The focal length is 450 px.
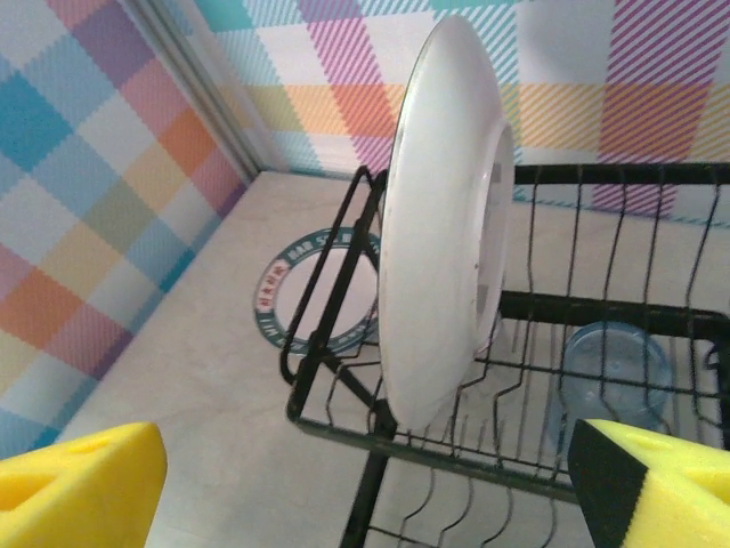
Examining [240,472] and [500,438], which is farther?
[240,472]

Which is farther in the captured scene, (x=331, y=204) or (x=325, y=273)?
(x=331, y=204)

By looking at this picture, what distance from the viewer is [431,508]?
408 mm

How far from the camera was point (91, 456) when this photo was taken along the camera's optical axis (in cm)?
7.4

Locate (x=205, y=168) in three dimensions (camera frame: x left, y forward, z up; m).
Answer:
(0.277, 0.806, 0.193)

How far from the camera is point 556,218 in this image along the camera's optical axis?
1.894ft

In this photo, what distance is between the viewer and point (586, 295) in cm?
50.4

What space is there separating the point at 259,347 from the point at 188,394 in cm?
11.3

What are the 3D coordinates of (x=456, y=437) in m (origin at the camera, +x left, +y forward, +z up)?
(-0.095, 0.438, -0.159)

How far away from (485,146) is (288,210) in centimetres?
60.3

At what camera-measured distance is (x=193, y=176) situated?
786 millimetres

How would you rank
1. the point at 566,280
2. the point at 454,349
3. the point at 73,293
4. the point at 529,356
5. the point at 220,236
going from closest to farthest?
the point at 454,349 < the point at 529,356 < the point at 566,280 < the point at 73,293 < the point at 220,236

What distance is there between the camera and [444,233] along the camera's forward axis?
167mm

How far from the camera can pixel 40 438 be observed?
660mm

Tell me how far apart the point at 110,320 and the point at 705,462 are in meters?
0.787

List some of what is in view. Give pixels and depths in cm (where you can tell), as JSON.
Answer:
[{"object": "upright white plate", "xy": [439, 217], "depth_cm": 16.4}, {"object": "bluish glass tumbler", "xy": [606, 383]}]

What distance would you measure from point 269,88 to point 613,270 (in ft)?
1.789

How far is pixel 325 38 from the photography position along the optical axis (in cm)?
56.7
